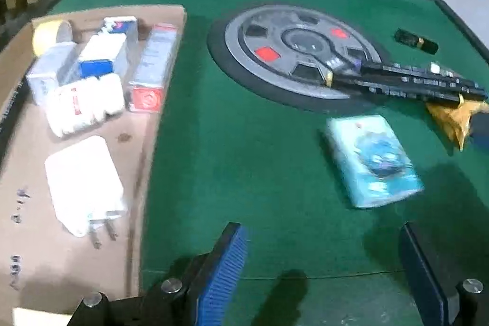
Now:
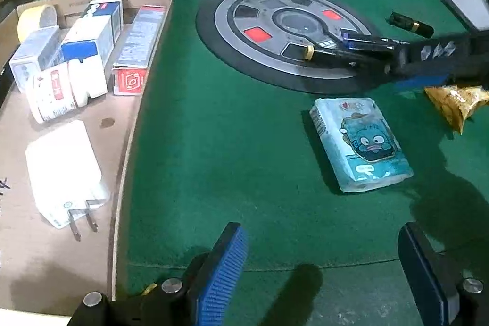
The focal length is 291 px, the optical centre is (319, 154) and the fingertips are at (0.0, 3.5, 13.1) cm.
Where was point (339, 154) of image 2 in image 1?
[352, 172]
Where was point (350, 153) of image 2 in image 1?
[362, 170]
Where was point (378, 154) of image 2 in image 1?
[390, 171]
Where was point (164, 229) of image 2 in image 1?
[181, 240]
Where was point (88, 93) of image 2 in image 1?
[106, 110]
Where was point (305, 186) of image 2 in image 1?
[318, 202]
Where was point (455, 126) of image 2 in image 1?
[456, 143]
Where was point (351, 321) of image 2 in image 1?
out of view
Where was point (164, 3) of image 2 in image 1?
[178, 23]
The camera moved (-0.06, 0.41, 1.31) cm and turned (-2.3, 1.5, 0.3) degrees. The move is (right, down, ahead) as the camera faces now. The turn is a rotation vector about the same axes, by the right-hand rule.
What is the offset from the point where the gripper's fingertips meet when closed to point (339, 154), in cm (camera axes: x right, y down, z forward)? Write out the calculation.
Same point in image 1: (352, 172)
Lens distortion: small
Corrected for the turn = (352, 172) rotated by (2.3, -1.5, -0.3) degrees = (344, 160)
Disparity in y = 160 - 154 = 6 px, too small to triangulate
Estimated depth ≈ 19.4 cm
Right of the camera = (x - centre x) * depth / focal length = (339 - 319) * 19.4 / 291 = 1.3 cm
Down from the camera = (y - centre y) * depth / focal length = (154 - 154) * 19.4 / 291 = 0.0 cm
From the fingertips = (right, down, depth) - fingertips = (1.3, 0.0, 19.4) - (0.0, 3.5, 13.1) = (1.3, -3.5, 6.3) cm
Between the fingers? no
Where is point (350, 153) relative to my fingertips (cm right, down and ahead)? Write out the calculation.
Same point in image 1: (362, 170)
Lens distortion: small
Corrected for the turn = (362, 170) rotated by (2.3, -1.5, -0.3) degrees = (354, 158)
Disparity in y = 158 - 153 = 5 px, too small to triangulate
Estimated depth ≈ 19.6 cm
Right of the camera = (x - centre x) * depth / focal length = (350 - 319) * 19.6 / 291 = 2.1 cm
Down from the camera = (y - centre y) * depth / focal length = (153 - 154) * 19.6 / 291 = -0.1 cm
From the fingertips = (right, down, depth) - fingertips = (2.1, -0.1, 19.6) - (0.0, 3.5, 13.1) = (2.1, -3.6, 6.5) cm
Between the fingers? no
